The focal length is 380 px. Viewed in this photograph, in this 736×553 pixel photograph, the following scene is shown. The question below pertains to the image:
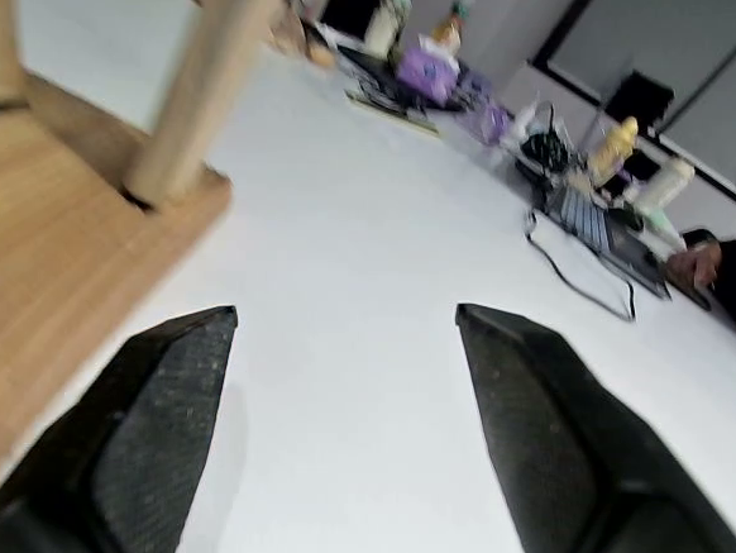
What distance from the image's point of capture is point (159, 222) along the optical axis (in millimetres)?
181

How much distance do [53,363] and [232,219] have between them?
0.124m

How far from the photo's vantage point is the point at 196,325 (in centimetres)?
8.0

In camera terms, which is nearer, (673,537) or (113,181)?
(673,537)

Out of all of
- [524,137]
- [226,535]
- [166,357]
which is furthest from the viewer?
[524,137]

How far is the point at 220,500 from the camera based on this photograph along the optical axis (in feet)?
0.385

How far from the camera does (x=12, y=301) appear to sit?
0.395 ft

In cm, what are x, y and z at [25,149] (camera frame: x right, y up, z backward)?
(-15.3, 5.7, -17.0)

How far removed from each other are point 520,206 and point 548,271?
0.172m

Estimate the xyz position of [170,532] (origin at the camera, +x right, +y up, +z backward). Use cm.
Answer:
(-3.5, -4.6, -6.6)

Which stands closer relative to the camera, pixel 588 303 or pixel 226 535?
pixel 226 535

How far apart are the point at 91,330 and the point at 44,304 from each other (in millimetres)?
16

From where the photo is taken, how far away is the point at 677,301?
1.934ft

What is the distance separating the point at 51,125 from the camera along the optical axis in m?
0.191

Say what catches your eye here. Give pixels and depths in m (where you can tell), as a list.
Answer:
- leg (211, 81)
- laptop (583, 215)
- seat board (38, 181): 0.161 m

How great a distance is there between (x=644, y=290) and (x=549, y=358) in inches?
23.24

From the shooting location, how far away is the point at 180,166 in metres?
0.183

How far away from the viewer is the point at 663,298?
55.5 cm
